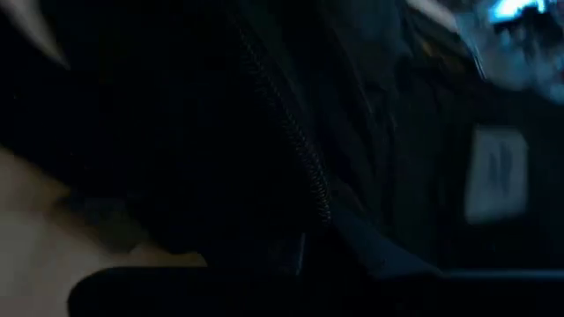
Check whether the distance from the camera to the surface at x=19, y=295 is below 10 inches. (Y/N)

Y.

How far back from the lens is the surface at x=41, y=288? In inches, please.

The camera is 6.1 inches from the surface at x=41, y=288.

From where this photo was taken, how far away is the surface at x=166, y=261? In inches, please.

About 7.4 inches from the camera.

Along the viewing direction, how far away is the surface at x=52, y=189? In inches, please.

Around 6.9 inches.

How far is the surface at x=128, y=261 from where the picture was taken? In inches, please.

Somewhere near 7.1 inches.

Estimate the camera's range to the surface at x=83, y=254. In inches, please.

Roughly 6.7 inches from the viewpoint.

What's the distance to the surface at x=25, y=246 from the camera position? In inches, please.

Somewhere near 6.3 inches.

